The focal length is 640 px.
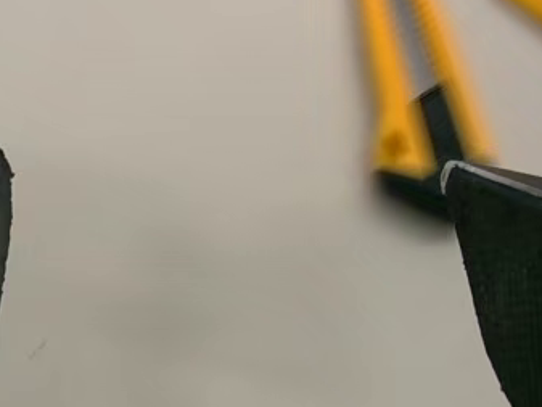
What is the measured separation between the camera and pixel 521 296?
0.082 meters

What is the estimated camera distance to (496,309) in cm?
8.9

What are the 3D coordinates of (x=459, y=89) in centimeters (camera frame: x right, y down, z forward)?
(6.7, -4.1, 23.8)

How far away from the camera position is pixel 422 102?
239mm

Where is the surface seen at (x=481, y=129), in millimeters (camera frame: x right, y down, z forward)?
(73, -26, 233)

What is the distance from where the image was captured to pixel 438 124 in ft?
0.755

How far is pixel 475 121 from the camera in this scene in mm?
230

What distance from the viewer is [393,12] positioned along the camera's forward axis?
10.85 inches

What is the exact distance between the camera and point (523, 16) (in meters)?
0.275

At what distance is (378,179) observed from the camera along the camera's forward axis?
0.224 meters

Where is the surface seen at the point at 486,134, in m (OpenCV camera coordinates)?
(0.075, -0.024, 0.234)

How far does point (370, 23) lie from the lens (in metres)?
0.267
